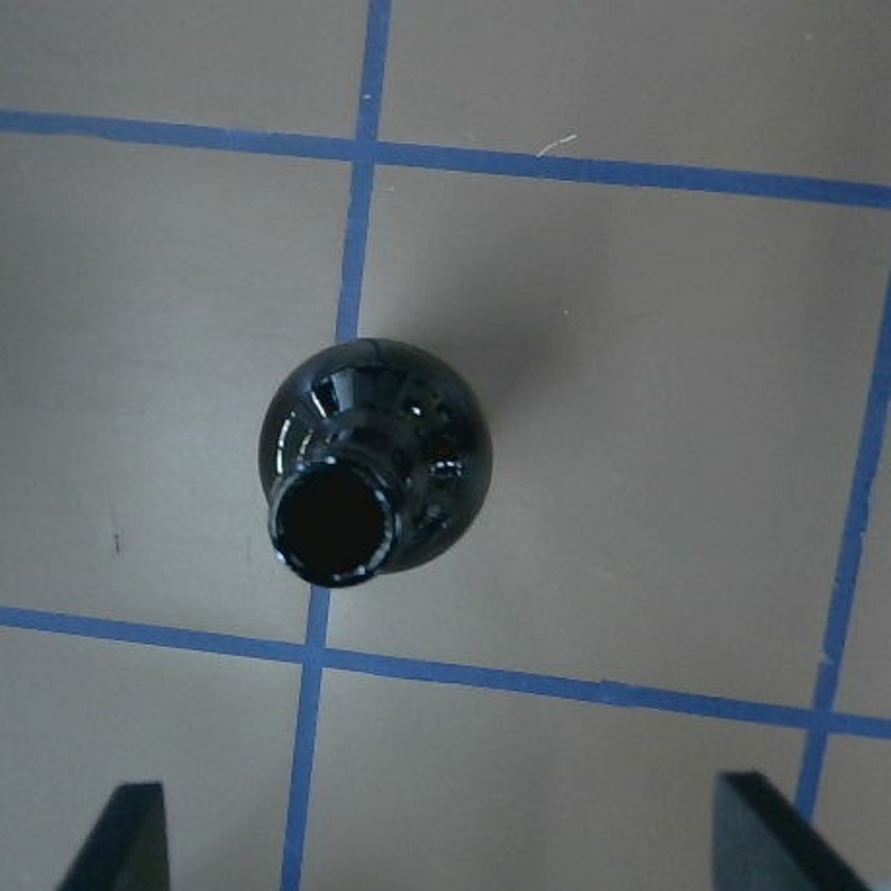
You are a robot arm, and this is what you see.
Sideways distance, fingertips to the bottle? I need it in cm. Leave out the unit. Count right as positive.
-1.2
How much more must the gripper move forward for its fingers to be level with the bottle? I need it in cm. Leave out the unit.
2.0
